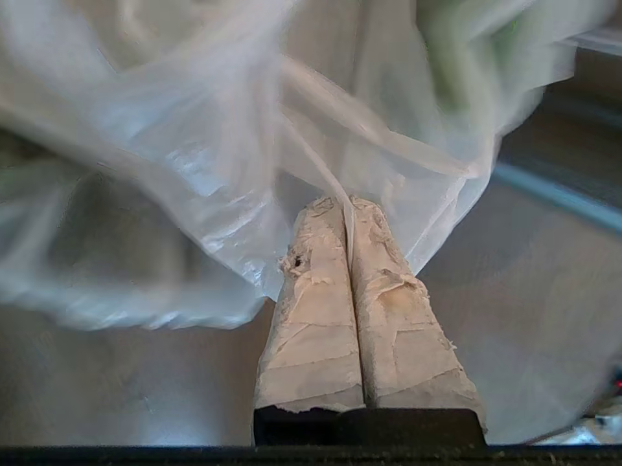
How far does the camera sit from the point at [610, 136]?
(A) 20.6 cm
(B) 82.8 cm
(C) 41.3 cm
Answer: C
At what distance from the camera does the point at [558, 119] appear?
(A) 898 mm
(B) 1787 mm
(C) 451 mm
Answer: C
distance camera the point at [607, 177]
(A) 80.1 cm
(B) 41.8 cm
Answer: B
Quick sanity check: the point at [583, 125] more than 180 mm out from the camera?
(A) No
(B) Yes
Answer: B
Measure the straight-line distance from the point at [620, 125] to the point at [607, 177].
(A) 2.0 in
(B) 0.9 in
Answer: A
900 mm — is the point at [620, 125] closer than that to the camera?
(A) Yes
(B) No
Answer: A
